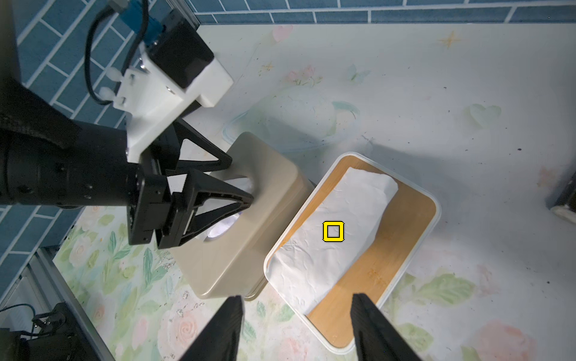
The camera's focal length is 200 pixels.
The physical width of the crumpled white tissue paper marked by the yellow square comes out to 56 mm.
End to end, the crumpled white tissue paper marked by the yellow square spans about 136 mm.
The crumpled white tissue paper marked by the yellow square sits 183 mm from the camera.
